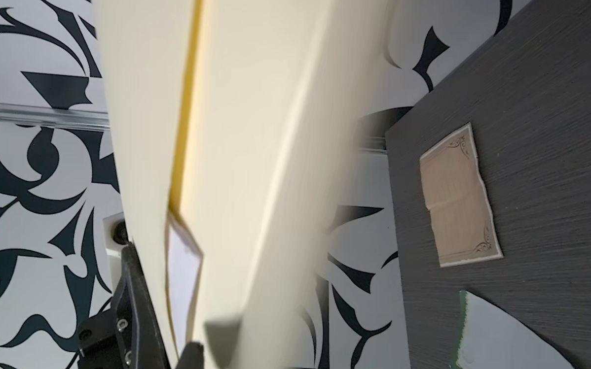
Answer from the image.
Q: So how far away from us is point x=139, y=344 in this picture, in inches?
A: 6.2 in
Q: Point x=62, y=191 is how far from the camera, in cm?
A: 67.3 cm
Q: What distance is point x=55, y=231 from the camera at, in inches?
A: 25.4 in
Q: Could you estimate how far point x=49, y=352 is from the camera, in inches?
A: 22.9 in
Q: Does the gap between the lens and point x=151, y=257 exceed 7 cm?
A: yep
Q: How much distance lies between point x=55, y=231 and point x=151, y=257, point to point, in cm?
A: 68.1 cm
